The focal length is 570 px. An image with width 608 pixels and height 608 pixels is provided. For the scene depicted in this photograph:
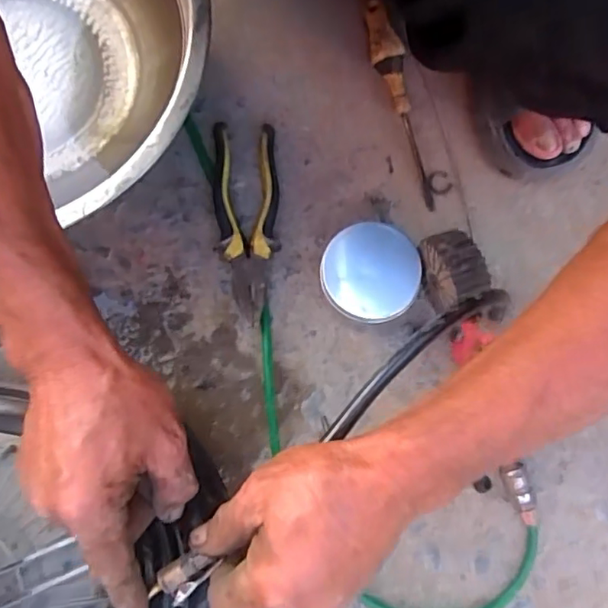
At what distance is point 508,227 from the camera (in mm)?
539

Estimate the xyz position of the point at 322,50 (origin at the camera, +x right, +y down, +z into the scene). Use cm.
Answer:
(1.9, -25.7, 57.8)

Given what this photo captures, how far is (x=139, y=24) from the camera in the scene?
54.5 cm

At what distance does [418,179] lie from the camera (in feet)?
1.787

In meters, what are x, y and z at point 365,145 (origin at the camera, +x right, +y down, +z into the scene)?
(0.059, -0.153, 0.551)

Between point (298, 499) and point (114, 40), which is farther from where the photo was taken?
point (114, 40)

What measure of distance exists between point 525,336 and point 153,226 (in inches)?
14.66

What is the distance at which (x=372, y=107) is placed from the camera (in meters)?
0.557

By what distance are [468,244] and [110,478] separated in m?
0.304

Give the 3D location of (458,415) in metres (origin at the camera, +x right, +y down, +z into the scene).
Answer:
(0.075, 0.054, 0.275)

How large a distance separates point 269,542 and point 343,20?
20.18 inches

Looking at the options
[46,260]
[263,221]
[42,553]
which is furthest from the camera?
[263,221]

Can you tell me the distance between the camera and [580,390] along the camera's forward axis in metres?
0.267

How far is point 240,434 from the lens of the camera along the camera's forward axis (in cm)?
50.2

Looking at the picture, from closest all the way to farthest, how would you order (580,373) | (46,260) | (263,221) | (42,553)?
(580,373) → (46,260) → (42,553) → (263,221)

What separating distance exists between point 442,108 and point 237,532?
0.438 m

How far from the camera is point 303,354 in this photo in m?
0.519

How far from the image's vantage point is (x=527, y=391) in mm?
269

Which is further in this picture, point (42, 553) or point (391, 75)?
point (391, 75)

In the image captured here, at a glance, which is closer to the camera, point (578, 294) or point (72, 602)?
point (578, 294)

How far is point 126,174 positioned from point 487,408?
32.1cm

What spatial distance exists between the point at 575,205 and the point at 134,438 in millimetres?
462

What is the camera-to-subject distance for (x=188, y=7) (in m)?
0.488
